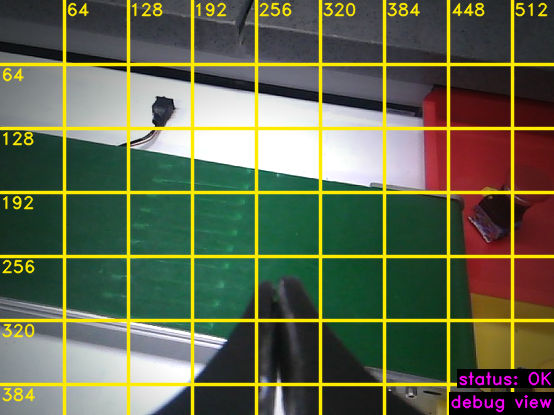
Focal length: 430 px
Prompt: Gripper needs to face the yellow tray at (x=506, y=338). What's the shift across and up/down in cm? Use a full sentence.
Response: Depth aside, aligning with the yellow tray at (x=506, y=338) needs a move of 19.1 cm to the right and 16.7 cm down.

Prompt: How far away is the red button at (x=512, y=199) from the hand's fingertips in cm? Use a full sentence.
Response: The red button at (x=512, y=199) sits 32.2 cm from the gripper's fingertips.

